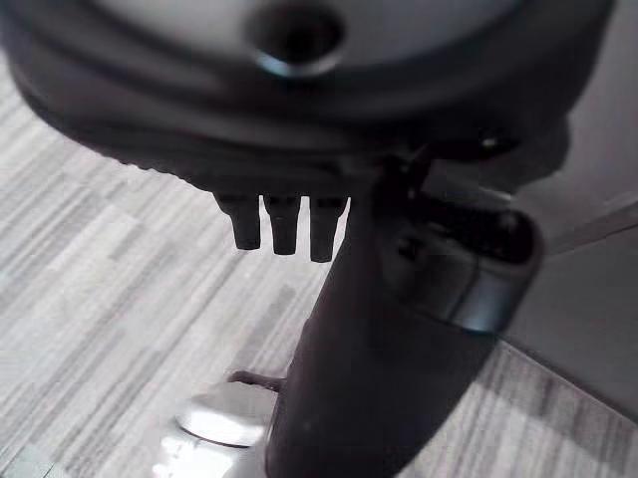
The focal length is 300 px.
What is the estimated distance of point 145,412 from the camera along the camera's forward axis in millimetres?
524

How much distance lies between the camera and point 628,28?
19.0 centimetres

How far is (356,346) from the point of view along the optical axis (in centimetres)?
6.3

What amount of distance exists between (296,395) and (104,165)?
0.774m

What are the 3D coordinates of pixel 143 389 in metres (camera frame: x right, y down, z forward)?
(-0.311, 0.247, 0.532)

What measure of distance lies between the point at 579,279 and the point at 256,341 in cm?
50.5

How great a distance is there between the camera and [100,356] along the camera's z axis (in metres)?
0.541

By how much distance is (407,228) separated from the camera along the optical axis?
4.9 centimetres

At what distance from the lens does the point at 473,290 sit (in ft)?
0.160

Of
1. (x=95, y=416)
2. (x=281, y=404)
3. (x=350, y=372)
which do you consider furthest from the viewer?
(x=95, y=416)

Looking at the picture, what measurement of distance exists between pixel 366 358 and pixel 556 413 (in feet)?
2.505

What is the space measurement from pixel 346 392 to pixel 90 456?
65.9cm

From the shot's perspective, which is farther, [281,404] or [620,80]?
[620,80]

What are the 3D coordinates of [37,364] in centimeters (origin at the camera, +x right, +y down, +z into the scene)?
(-49.6, 20.3, 52.6)

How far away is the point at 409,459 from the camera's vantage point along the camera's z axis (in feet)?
0.267

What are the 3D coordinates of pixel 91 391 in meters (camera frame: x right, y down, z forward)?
(-0.397, 0.247, 0.524)

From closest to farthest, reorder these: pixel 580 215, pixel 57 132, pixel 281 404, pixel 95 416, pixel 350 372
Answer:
pixel 350 372, pixel 281 404, pixel 580 215, pixel 95 416, pixel 57 132

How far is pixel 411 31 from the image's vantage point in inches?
1.47

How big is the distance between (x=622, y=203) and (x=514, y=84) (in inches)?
6.67

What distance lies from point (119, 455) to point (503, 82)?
2.275 feet

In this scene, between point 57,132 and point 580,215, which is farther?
point 57,132

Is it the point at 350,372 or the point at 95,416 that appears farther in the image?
the point at 95,416

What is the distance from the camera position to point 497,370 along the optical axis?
60.3 cm
